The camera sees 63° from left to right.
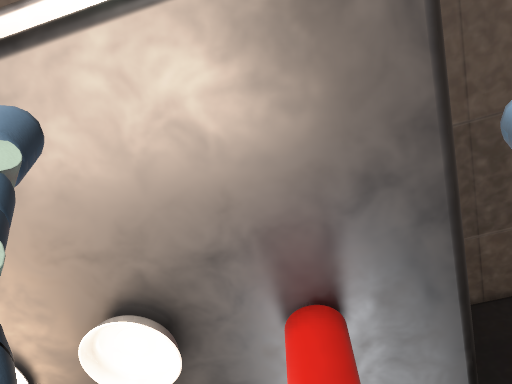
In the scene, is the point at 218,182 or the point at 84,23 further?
the point at 218,182

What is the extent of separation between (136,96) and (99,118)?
4.6 centimetres

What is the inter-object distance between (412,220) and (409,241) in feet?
0.092

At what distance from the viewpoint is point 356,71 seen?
1.294 ft

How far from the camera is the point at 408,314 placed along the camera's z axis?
0.530 meters

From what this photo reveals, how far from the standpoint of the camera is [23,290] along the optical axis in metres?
0.524

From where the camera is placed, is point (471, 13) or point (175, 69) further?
point (471, 13)

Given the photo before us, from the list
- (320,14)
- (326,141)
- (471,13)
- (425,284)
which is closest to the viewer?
(320,14)

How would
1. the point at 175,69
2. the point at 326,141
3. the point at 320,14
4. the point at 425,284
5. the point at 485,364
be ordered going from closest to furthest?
1. the point at 320,14
2. the point at 175,69
3. the point at 326,141
4. the point at 425,284
5. the point at 485,364

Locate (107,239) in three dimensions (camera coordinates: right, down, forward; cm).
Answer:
(-17.3, 5.5, 48.7)

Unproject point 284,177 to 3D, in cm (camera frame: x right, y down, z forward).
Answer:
(3.0, -1.5, 44.6)

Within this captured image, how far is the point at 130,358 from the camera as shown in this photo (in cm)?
56.4

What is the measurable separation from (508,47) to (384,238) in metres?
1.052

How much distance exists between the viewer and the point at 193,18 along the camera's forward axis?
376mm

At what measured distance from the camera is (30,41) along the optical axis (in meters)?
0.390

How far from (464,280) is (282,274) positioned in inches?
8.73

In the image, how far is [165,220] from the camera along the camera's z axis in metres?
0.473

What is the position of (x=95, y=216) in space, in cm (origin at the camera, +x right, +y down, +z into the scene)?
(-18.1, 2.8, 47.3)

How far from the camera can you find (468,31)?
3.924 ft

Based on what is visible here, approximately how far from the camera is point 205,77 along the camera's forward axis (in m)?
0.400

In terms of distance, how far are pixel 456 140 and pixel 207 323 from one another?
1121mm

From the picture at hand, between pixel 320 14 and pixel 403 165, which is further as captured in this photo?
pixel 403 165

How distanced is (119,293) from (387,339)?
351mm
